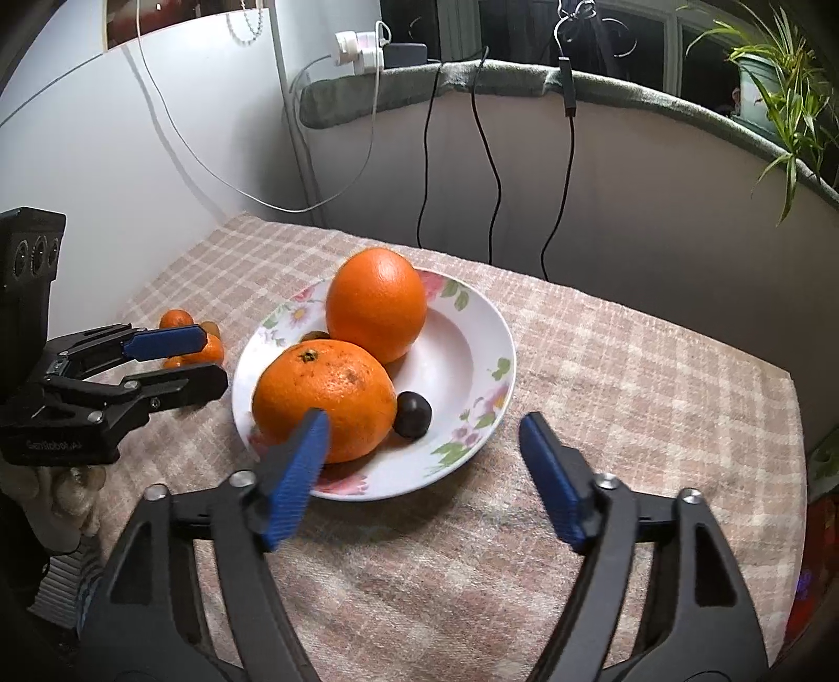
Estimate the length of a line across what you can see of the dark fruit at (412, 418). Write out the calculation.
Actual size ≈ 2.5 cm
Endpoints: (410, 439), (416, 393)
Apparent size = √((416 - 410)² + (439 - 393)²) = 46 px
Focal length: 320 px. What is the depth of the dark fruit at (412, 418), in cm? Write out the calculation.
Distance = focal length × actual size / apparent size = 320 × 2.5 / 46 = 17.4 cm
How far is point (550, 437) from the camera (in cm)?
9.0
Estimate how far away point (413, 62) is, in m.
0.343
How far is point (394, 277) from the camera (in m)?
0.191
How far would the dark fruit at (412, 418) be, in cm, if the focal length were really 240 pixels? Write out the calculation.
Distance = focal length × actual size / apparent size = 240 × 2.5 / 46 = 13.0 cm
